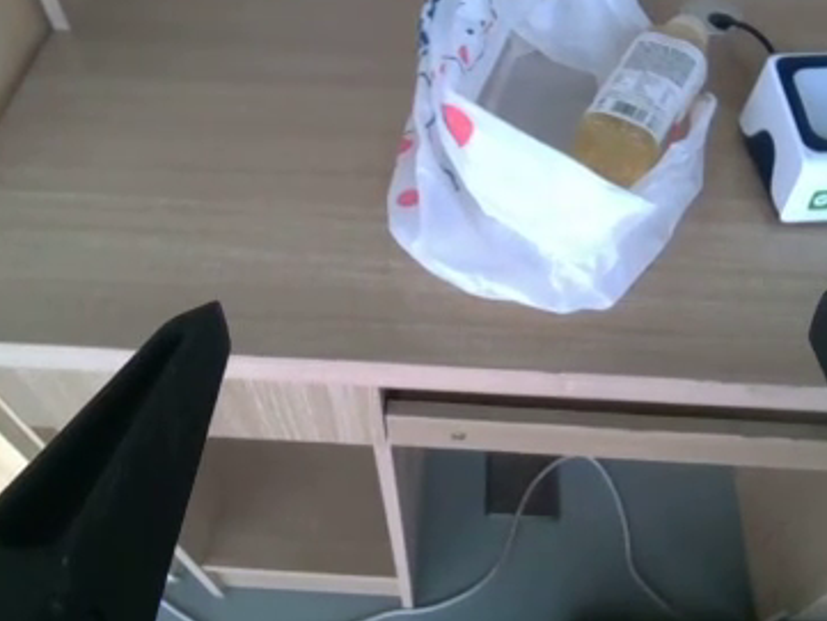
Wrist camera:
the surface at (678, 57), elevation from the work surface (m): 0.064
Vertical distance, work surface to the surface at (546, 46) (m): 0.024
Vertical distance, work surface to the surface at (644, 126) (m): 0.062
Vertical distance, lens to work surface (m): 0.406
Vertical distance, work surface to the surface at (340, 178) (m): 0.000
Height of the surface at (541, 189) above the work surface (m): 0.091
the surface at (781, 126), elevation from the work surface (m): 0.055
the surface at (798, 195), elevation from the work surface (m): 0.032
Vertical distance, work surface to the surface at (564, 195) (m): 0.092
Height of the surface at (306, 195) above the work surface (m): 0.000
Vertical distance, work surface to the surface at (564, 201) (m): 0.089
